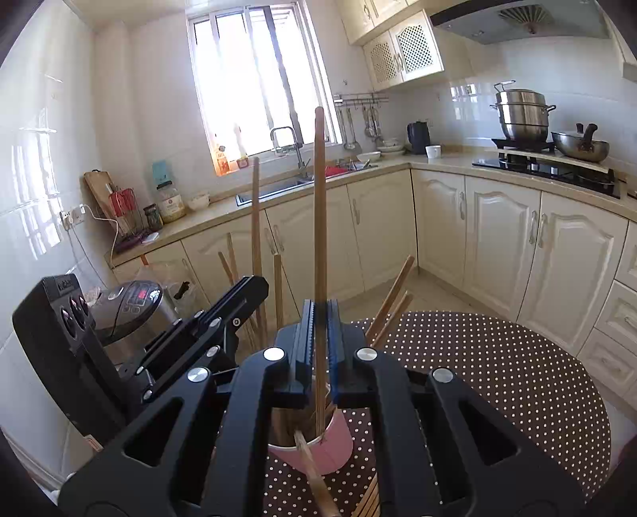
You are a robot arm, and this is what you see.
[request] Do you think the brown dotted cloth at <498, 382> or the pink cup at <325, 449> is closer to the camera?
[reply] the pink cup
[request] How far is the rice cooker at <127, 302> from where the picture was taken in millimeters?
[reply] approximately 474 millimetres
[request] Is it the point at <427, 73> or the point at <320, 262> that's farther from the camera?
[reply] the point at <427, 73>
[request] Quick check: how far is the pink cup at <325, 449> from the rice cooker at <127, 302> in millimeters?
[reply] approximately 592 millimetres
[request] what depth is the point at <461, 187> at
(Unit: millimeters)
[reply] approximately 1018 millimetres
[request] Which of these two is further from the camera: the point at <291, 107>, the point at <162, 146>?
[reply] the point at <291, 107>
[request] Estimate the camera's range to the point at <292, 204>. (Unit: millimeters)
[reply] approximately 1149 millimetres
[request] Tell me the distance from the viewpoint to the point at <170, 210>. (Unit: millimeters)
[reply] approximately 1275 millimetres
